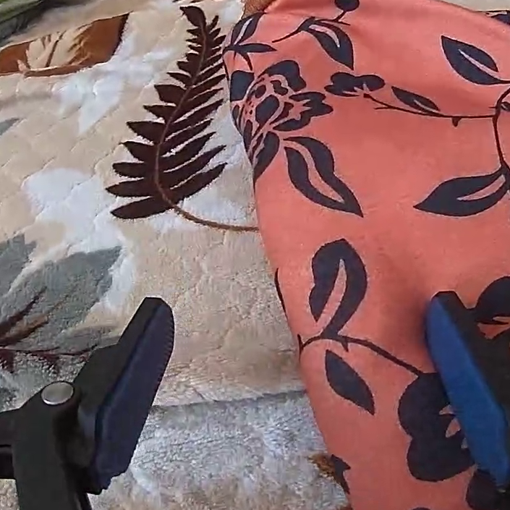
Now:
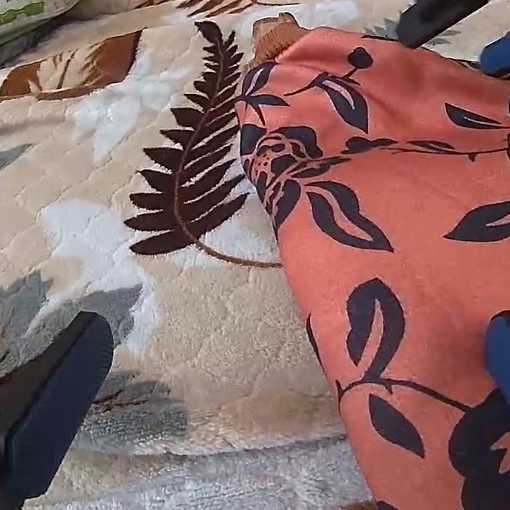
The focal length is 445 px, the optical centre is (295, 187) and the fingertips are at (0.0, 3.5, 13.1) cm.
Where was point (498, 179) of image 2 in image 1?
[477, 151]
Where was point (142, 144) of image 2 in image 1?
[126, 118]
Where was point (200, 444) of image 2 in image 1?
[171, 395]
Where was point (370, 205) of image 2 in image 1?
[344, 166]
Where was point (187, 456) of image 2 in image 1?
[159, 406]
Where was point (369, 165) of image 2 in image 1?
[348, 123]
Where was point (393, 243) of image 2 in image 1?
[363, 207]
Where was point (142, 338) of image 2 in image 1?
[119, 296]
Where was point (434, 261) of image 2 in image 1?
[400, 229]
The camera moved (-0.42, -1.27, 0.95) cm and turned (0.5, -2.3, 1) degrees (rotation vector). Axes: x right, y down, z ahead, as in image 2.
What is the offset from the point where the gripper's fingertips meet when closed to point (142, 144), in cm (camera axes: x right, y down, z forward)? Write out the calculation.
Match in image 1: (126, 118)
Lens distortion: too large to triangulate
Depth by eye ≈ 25.4 cm
Right of the camera ≈ -9.1 cm
Down from the camera ≈ -2.6 cm
From the fingertips = (right, down, depth) − fingertips = (-9.1, -2.6, 25.4) − (0.0, 3.5, 13.1) = (-9.1, -6.1, 12.3) cm
Is that point where the fingertips would close? no
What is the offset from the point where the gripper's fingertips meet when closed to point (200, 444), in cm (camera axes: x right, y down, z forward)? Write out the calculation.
Match in image 1: (171, 395)
Lens distortion: too large to triangulate
Depth by eye ≈ 12.5 cm
Right of the camera ≈ -3.1 cm
Down from the camera ≈ 8.4 cm
From the fingertips = (right, down, depth) − fingertips = (-3.1, 8.4, 12.5) − (0.0, 3.5, 13.1) = (-3.1, 4.9, -0.6) cm
Is that point where the fingertips would close? no
